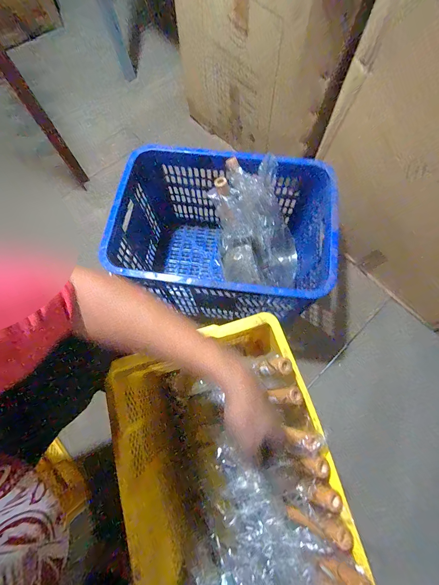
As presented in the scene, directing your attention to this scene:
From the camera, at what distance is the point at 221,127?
1.06 m

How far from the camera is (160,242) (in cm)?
99.0

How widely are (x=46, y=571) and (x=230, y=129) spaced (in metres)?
1.22

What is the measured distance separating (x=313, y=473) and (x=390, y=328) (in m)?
0.65

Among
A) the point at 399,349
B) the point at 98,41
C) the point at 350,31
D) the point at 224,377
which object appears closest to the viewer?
the point at 224,377

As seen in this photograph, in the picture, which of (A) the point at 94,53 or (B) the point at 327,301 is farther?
(A) the point at 94,53

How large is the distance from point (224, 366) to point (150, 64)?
1411mm

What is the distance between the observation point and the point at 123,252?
695mm

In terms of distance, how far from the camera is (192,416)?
61.0 cm

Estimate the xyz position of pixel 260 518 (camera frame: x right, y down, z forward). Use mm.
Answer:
(76, 419, 502)

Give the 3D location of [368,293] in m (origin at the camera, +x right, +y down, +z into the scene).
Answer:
(0.506, 0.005, 0.920)

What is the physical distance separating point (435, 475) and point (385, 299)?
488 mm

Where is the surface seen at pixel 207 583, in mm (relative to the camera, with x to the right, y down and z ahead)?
(-24, 566, 528)

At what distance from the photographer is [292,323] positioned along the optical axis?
895 mm

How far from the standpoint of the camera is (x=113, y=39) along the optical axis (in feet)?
3.69

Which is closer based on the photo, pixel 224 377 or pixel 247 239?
pixel 224 377

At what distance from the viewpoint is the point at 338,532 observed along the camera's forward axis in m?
0.40

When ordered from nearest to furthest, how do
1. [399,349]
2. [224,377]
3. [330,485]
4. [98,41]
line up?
[224,377]
[330,485]
[399,349]
[98,41]

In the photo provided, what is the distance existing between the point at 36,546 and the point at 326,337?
2.625 feet

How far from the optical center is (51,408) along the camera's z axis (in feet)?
0.95

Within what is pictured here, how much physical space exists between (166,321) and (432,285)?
0.85 metres

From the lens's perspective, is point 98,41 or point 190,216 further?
point 98,41

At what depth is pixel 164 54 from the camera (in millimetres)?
1148
